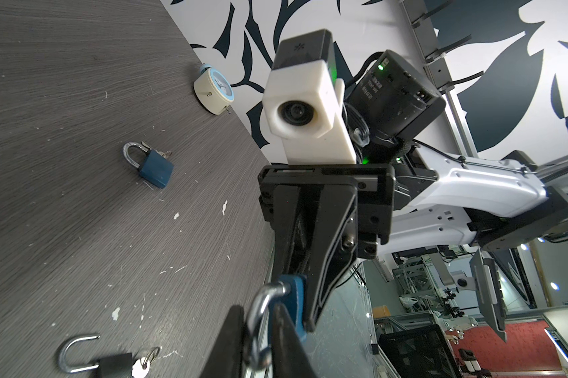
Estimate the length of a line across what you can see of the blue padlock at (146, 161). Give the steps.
True span ≈ 4.4 cm
Edge pixels: (141, 176), (151, 148)
Apparent span = √((151 − 141)² + (176 − 148)²) = 30 px
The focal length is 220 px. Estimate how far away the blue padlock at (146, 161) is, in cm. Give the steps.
Distance = focal length × true span ÷ apparent span = 220 × 4.4 ÷ 30 = 32.3 cm
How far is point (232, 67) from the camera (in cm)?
63.1
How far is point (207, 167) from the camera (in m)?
0.44
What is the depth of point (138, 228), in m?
0.28
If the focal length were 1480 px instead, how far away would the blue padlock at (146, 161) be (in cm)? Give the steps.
Distance = focal length × true span ÷ apparent span = 1480 × 4.4 ÷ 30 = 217.1 cm
